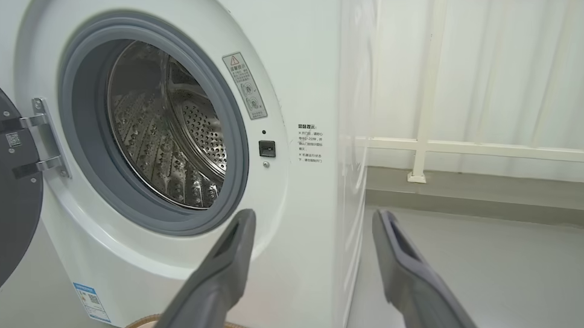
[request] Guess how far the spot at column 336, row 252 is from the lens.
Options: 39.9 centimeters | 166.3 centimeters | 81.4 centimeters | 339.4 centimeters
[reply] 39.9 centimeters
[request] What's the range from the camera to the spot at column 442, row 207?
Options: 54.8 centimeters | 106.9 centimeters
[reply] 106.9 centimeters
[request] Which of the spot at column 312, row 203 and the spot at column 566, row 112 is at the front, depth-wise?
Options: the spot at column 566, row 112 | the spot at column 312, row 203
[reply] the spot at column 312, row 203
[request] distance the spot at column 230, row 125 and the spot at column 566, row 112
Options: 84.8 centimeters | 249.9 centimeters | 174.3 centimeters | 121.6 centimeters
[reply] 121.6 centimeters
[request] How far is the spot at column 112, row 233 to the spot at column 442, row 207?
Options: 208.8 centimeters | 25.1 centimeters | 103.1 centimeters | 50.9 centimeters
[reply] 103.1 centimeters
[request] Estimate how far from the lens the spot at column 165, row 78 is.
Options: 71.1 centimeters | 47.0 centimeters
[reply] 71.1 centimeters
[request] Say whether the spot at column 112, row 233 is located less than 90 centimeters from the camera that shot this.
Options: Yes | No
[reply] Yes
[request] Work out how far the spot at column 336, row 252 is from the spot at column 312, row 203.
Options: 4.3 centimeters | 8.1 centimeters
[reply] 8.1 centimeters
